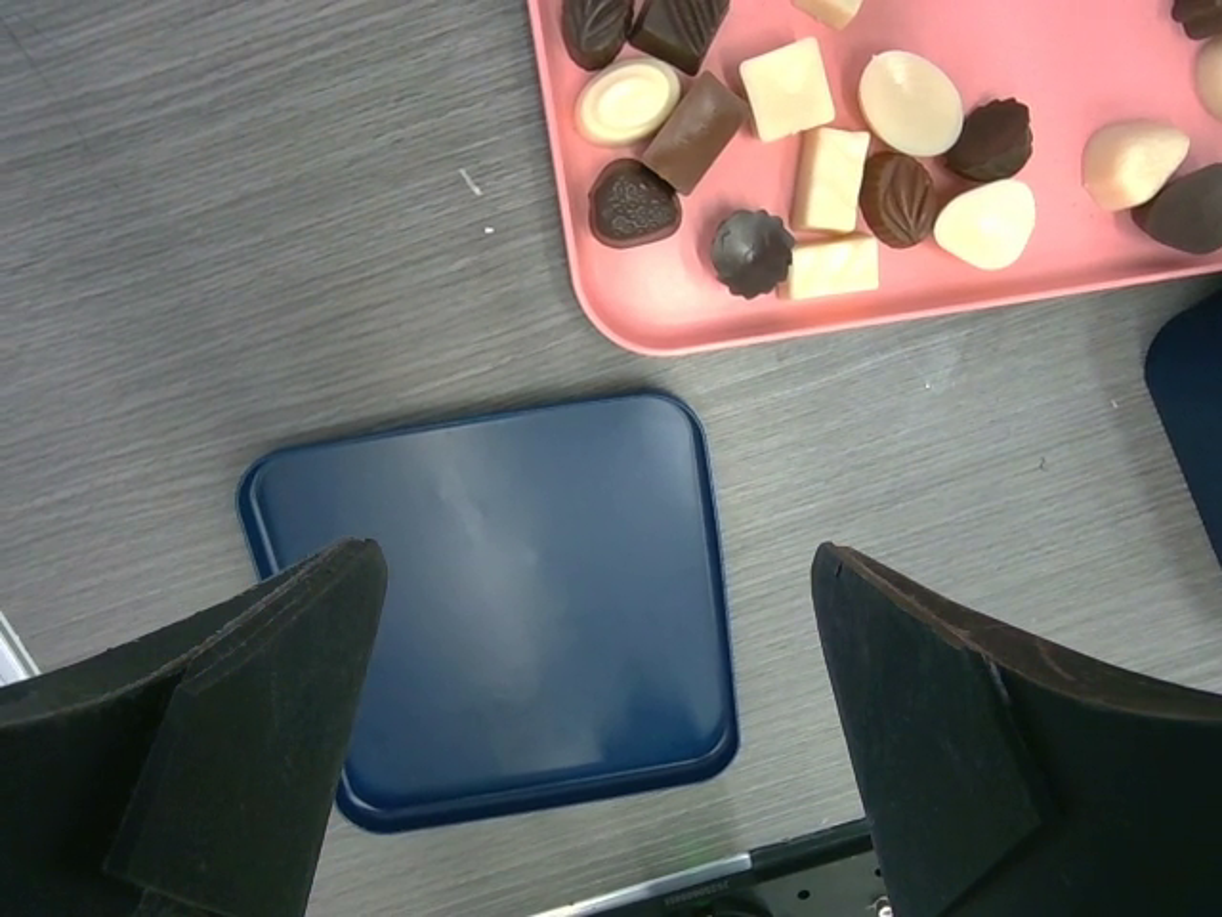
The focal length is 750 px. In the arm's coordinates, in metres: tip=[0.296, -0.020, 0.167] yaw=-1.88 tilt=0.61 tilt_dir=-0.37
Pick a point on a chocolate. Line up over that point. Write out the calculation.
Chocolate: at (990, 151)
Where the gripper would land: (581, 409)
Gap right in the image ≈ 0.140 m
Gap up in the image ≈ 0.094 m
Image right, in the arm's axes = (cos(yaw), sin(yaw)) = (cos(-1.88), sin(-1.88)) = (-0.304, -0.953)
Image up, in the arm's axes = (-sin(yaw), cos(yaw)) = (0.953, -0.304)
Move = gap right × image right + gap up × image up = 0.140 × (-0.304, -0.953) + 0.094 × (0.953, -0.304) = (0.047, -0.162) m
Goal = tip + move = (0.296, -0.020) + (0.047, -0.162) = (0.343, -0.182) m
Distance to move = √(0.047² + (-0.162)²) = 0.169 m
Lined up already (within 0.02 m)? 0.169 ≥ 0.02, so no
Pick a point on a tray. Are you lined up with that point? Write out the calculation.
Tray: at (1089, 62)
Where the gripper would land: (581, 409)
Gap right in the image ≈ 0.184 m
Gap up in the image ≈ 0.127 m
Image right, in the arm's axes = (cos(yaw), sin(yaw)) = (cos(-1.88), sin(-1.88)) = (-0.304, -0.953)
Image up, in the arm's axes = (-sin(yaw), cos(yaw)) = (0.953, -0.304)
Move = gap right × image right + gap up × image up = 0.184 × (-0.304, -0.953) + 0.127 × (0.953, -0.304) = (0.065, -0.214) m
Goal = tip + move = (0.296, -0.020) + (0.065, -0.214) = (0.361, -0.234) m
Distance to move = √(0.065² + (-0.214)²) = 0.224 m
Lined up (within 0.02 m)? 0.224 ≥ 0.02, so no
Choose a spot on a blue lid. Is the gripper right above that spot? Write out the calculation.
Blue lid: at (548, 669)
Where the gripper would land: (581, 409)
Gap right in the image ≈ -0.014 m
Gap up in the image ≈ -0.119 m
Image right, in the arm's axes = (cos(yaw), sin(yaw)) = (cos(-1.88), sin(-1.88)) = (-0.304, -0.953)
Image up, in the arm's axes = (-sin(yaw), cos(yaw)) = (0.953, -0.304)
Move = gap right × image right + gap up × image up = -0.014 × (-0.304, -0.953) + (-0.119) × (0.953, -0.304) = (-0.109, 0.050) m
Goal = tip + move = (0.296, -0.020) + (-0.109, 0.050) = (0.187, 0.030) m
Distance to move = √((-0.109)² + 0.050²) = 0.120 m
Lined up (within 0.02 m)? 0.120 ≥ 0.02, so no
